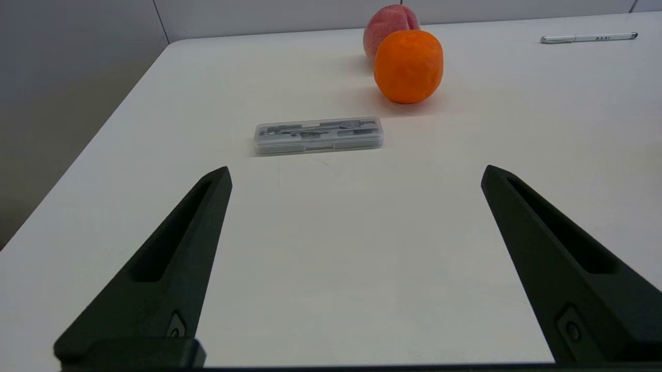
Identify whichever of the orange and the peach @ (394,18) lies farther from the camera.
From the camera's viewpoint, the farther of the orange and the peach @ (394,18) is the peach.
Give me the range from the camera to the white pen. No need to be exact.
In this image, the depth of the white pen is roughly 499 mm.
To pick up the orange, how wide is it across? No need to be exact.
From the image, the width of the orange is estimated at 73 mm.
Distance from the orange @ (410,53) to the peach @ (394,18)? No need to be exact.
Going straight from the peach @ (394,18) to the orange @ (410,53) covers 95 mm.
